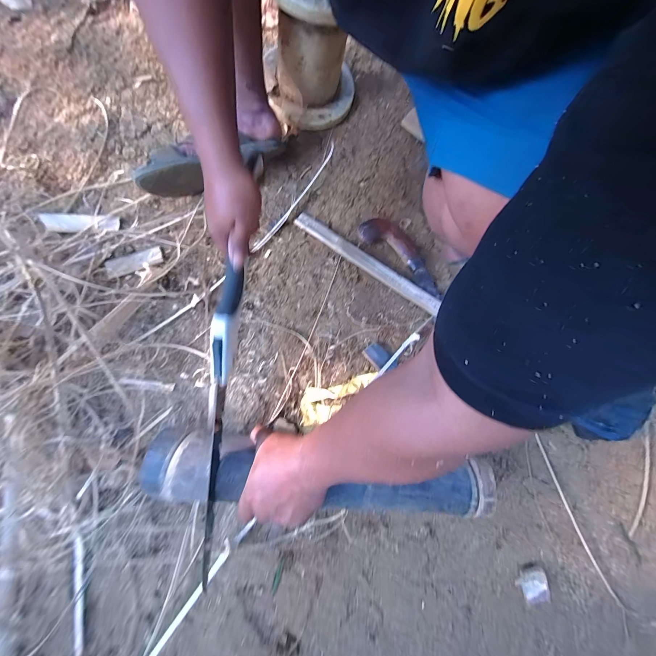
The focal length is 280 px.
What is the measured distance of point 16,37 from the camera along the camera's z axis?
2.217ft

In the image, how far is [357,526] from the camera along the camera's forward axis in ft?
1.417

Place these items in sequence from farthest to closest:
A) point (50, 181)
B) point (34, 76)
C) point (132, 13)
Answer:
point (132, 13)
point (34, 76)
point (50, 181)

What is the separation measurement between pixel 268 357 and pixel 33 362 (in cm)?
38.2

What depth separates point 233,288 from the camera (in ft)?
1.165

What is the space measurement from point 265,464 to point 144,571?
28.2 cm

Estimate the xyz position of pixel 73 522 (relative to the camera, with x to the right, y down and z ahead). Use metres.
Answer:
(-0.372, 0.283, 0.405)

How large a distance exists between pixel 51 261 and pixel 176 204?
23.3 centimetres

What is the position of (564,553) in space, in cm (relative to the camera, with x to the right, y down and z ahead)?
(36.6, 34.9, 43.0)

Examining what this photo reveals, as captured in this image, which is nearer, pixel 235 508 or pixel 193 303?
pixel 235 508

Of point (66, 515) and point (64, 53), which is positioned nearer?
point (66, 515)

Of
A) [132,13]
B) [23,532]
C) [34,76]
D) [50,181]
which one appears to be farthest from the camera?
[132,13]

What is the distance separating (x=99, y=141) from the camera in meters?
0.564

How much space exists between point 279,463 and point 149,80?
32.28 inches

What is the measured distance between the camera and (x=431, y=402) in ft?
0.564

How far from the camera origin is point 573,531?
0.428m

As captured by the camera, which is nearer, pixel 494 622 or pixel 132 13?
pixel 494 622

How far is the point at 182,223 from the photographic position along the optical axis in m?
0.536

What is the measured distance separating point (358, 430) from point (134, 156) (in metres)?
0.691

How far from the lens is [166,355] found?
1.576ft

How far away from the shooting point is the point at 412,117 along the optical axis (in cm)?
58.9

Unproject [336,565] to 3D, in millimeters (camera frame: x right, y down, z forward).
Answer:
(12, 358, 417)

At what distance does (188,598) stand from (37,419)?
0.342 m
